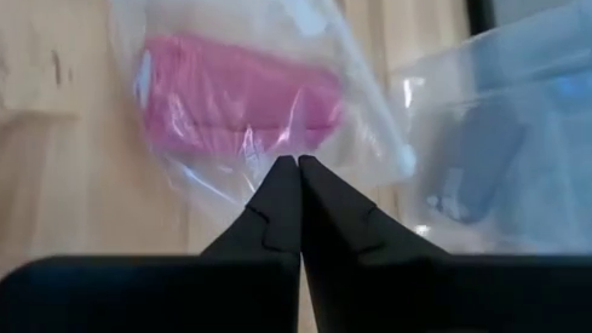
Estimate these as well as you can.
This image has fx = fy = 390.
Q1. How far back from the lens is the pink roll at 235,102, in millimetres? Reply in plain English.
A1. The camera sees the pink roll at 235,102 at a depth of 186 mm.

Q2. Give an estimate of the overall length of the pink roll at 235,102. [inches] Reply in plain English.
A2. The longest side of the pink roll at 235,102 is approximately 4.2 in.

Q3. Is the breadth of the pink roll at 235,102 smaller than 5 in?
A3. yes

